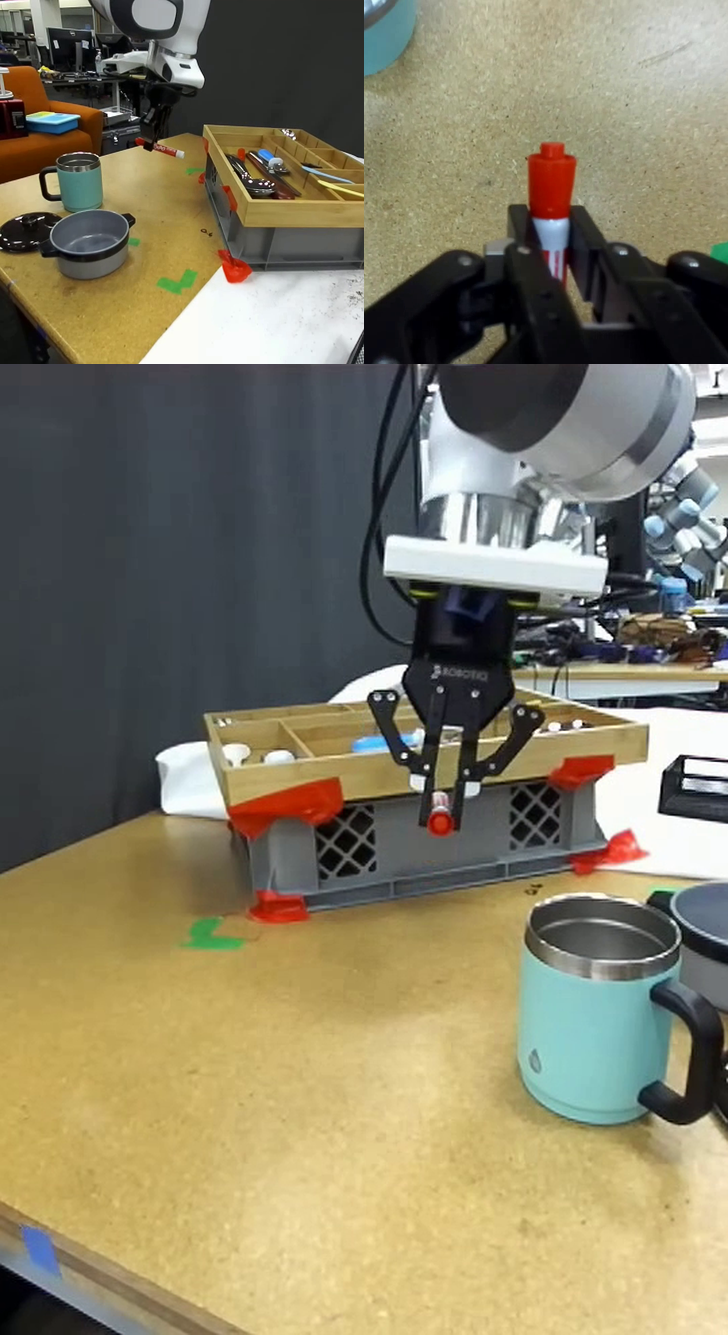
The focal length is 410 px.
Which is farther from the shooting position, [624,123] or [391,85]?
[624,123]

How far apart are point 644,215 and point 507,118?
5.20 inches

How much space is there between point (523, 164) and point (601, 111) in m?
0.071

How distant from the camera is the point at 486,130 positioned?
29.0 cm

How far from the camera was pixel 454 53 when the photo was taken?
0.910ft

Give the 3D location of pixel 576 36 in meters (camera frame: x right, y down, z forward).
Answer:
(0.021, -0.104, 0.304)

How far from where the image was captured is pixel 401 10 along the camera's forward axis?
0.188 m

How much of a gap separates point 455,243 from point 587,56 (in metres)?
0.166

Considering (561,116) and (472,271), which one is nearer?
(472,271)

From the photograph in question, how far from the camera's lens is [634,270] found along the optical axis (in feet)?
0.399

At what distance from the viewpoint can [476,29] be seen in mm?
281

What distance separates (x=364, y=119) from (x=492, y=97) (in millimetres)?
90

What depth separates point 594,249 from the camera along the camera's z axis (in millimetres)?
140

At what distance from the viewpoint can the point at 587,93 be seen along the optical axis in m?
0.311

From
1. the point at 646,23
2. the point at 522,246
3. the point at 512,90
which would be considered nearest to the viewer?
the point at 522,246

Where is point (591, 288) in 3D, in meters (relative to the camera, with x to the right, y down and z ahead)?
(0.015, 0.036, 0.145)

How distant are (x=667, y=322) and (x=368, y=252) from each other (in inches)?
9.16

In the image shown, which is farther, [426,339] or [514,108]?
[514,108]

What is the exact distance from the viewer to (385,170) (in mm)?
271

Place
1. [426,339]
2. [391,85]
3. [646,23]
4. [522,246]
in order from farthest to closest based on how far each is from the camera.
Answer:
[646,23] > [391,85] > [522,246] > [426,339]

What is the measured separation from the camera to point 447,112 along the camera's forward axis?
280 mm

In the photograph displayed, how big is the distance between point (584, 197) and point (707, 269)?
195mm

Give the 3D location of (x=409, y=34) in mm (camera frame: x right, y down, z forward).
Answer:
(-84, -92, 246)
